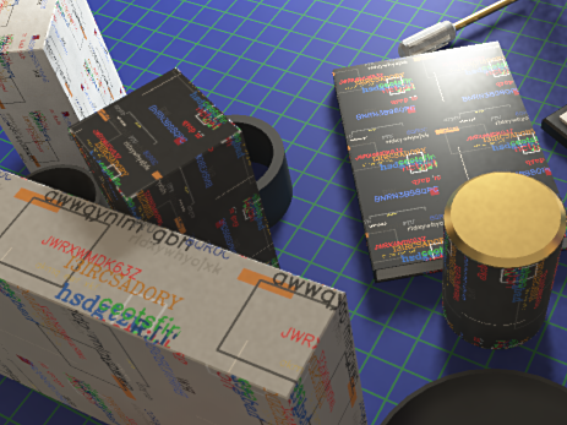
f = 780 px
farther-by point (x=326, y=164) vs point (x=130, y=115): 22.9 cm
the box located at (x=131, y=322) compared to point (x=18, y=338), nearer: the box located at (x=131, y=322)
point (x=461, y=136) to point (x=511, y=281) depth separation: 17.5 cm
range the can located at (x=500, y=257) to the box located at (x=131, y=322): 21.6 cm
